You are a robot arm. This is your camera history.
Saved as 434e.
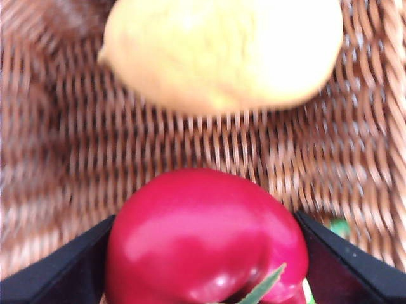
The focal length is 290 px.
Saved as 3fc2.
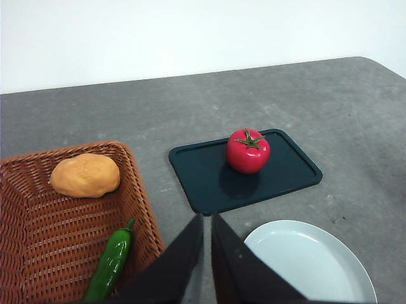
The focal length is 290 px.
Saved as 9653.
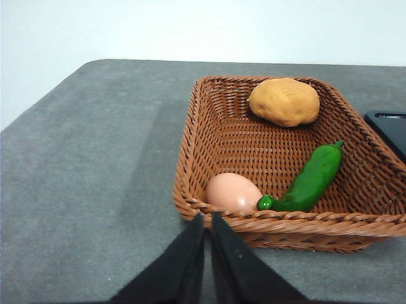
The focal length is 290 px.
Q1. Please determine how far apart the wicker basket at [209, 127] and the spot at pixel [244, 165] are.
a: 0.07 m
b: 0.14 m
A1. a: 0.07 m

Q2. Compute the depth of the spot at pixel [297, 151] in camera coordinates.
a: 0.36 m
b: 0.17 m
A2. a: 0.36 m

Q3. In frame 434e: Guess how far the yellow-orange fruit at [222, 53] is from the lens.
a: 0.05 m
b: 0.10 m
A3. b: 0.10 m

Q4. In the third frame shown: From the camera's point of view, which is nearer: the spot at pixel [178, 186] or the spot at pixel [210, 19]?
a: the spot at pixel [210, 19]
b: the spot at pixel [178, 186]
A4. b: the spot at pixel [178, 186]

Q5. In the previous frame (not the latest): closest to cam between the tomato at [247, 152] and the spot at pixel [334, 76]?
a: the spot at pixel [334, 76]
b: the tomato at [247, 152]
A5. b: the tomato at [247, 152]

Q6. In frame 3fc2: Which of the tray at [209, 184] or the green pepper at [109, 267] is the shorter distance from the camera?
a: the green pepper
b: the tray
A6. a: the green pepper

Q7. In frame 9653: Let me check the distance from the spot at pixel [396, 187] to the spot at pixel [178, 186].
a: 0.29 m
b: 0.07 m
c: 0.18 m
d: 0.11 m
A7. c: 0.18 m

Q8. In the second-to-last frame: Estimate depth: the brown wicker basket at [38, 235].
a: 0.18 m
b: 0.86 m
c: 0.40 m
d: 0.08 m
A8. c: 0.40 m

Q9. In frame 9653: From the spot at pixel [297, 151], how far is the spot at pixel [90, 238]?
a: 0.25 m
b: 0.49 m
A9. a: 0.25 m

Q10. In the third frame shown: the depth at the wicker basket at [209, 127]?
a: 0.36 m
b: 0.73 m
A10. a: 0.36 m

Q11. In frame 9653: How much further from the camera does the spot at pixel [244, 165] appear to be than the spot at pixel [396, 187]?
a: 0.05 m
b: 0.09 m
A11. b: 0.09 m

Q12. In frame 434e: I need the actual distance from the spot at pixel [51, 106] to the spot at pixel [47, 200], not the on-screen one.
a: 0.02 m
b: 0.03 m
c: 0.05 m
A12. c: 0.05 m

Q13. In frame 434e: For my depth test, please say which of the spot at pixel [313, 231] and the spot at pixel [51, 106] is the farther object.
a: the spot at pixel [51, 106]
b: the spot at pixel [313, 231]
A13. a: the spot at pixel [51, 106]

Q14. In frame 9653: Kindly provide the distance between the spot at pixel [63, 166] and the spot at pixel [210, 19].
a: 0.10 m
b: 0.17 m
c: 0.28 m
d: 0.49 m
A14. d: 0.49 m

